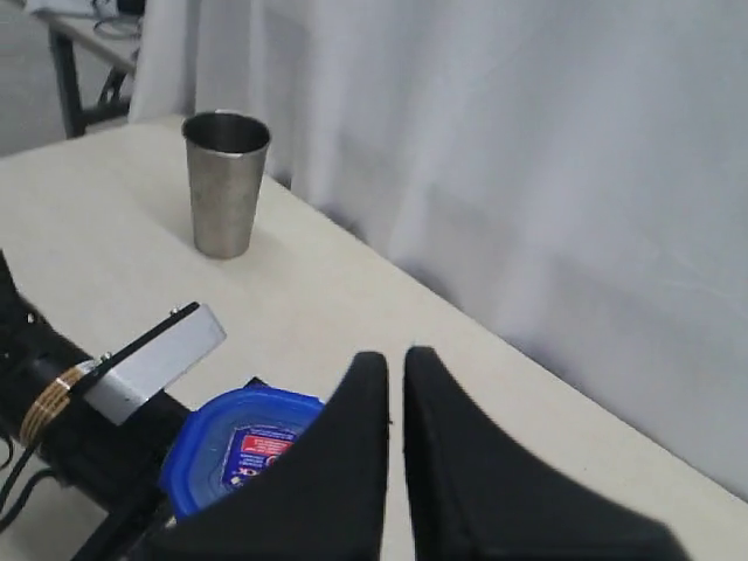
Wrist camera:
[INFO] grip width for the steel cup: 7.6 cm.
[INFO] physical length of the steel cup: 17.3 cm.
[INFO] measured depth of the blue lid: 29.7 cm.
